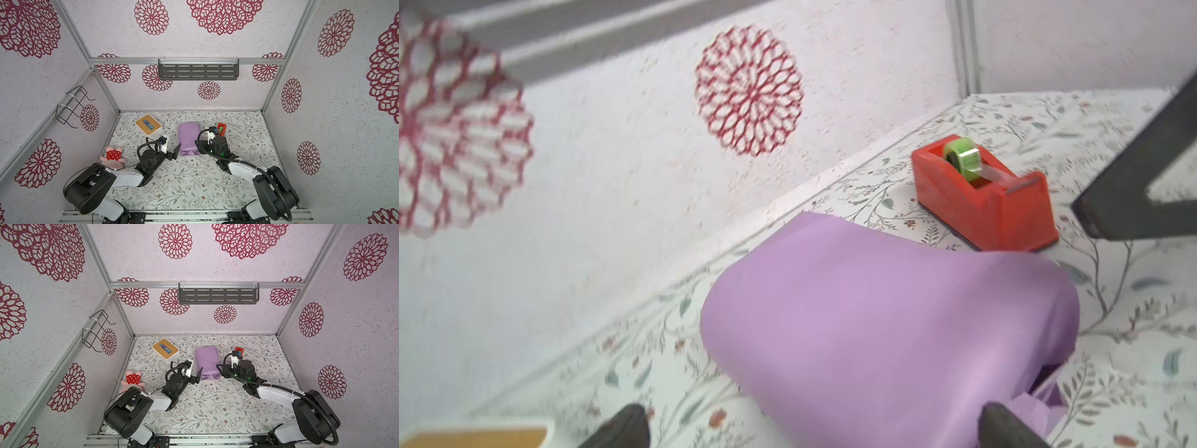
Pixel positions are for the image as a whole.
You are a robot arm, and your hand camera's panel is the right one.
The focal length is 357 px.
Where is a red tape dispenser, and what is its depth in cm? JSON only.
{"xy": [984, 191], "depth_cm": 32.1}
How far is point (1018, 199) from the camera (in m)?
0.286
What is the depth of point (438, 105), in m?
0.344
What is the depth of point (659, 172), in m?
0.466
